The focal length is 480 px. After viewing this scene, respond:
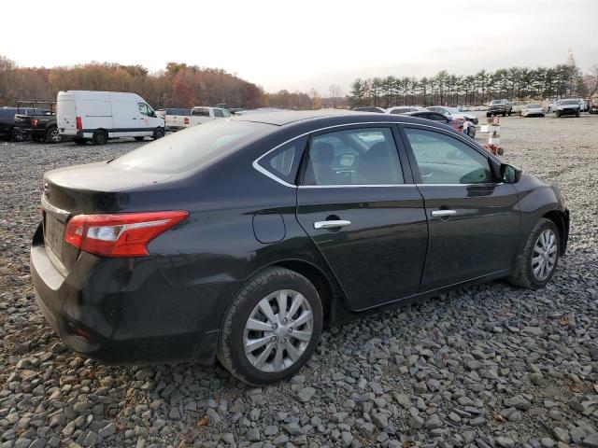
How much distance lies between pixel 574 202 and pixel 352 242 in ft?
22.3

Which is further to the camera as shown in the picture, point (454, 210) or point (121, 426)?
point (454, 210)

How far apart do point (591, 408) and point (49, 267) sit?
10.4ft

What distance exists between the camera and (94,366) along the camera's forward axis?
3078 millimetres

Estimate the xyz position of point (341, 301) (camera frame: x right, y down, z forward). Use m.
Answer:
(0.28, 0.50, 3.14)

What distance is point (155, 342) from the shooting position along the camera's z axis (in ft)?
8.08

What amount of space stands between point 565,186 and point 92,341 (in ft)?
32.7

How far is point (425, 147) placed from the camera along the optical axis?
12.0 feet

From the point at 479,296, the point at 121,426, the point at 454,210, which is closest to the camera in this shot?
the point at 121,426

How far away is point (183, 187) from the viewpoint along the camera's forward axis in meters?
2.54

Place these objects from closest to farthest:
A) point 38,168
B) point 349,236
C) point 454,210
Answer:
point 349,236 < point 454,210 < point 38,168

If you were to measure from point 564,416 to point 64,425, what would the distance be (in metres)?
2.68

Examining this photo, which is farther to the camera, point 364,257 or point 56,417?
point 364,257

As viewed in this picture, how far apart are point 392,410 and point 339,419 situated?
12.4 inches

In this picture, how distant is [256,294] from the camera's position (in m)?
2.66

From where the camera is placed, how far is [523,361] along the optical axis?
10.5 ft

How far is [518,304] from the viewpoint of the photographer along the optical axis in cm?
409

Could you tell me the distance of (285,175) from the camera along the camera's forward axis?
113 inches

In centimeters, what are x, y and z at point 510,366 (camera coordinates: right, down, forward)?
(138, 93, 315)

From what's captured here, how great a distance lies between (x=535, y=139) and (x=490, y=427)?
23062mm

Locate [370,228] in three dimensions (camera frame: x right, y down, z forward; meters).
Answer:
(0.46, 0.03, 3.10)

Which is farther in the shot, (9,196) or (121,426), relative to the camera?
(9,196)

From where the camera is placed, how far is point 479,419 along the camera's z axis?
2611 millimetres
